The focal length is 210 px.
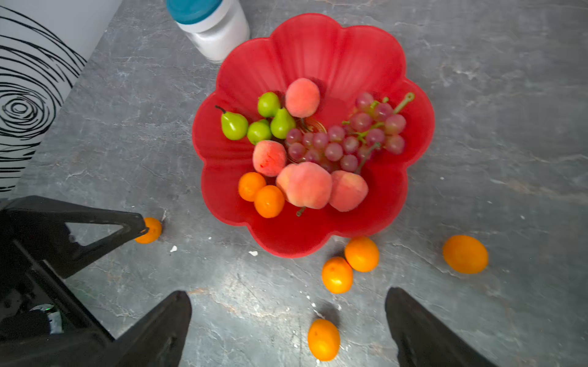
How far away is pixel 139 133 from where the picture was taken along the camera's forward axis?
0.34 m

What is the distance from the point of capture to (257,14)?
32.4cm

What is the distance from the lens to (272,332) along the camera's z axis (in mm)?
233

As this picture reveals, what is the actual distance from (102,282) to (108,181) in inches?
5.63

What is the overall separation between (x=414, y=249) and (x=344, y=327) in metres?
0.11

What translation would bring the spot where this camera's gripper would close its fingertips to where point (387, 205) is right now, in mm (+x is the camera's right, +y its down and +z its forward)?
(92, -30, 94)

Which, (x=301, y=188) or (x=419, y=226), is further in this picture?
(x=419, y=226)

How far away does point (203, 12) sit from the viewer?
24.4 centimetres

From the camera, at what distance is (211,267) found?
26.4 centimetres

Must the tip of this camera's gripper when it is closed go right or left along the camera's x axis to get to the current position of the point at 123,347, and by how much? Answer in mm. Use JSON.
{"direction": "left", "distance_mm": 49}

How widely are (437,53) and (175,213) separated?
39.1 cm

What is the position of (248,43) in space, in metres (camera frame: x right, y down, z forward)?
(-0.048, -0.158, 0.251)

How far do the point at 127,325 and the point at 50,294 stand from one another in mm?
147

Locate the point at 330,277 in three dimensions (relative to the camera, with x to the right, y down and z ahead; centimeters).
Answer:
(4.3, 8.9, 20.4)

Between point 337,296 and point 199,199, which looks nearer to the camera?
point 337,296

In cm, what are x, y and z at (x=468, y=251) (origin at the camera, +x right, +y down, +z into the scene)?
(16.2, 5.8, 18.3)

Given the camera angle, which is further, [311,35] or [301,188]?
[311,35]

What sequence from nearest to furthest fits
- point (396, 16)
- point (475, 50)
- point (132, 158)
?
point (475, 50), point (396, 16), point (132, 158)

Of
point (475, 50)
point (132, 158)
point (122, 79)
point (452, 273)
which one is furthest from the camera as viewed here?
point (122, 79)

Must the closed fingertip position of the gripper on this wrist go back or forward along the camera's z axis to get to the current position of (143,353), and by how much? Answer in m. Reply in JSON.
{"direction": "back", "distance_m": 0.029}

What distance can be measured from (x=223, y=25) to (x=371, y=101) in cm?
21.2

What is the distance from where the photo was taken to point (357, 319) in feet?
0.71

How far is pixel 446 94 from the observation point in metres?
0.24

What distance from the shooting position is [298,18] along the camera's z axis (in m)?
0.24

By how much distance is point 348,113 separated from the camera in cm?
25.6

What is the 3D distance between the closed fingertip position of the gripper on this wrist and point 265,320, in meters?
0.18

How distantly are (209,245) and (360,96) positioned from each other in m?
0.25
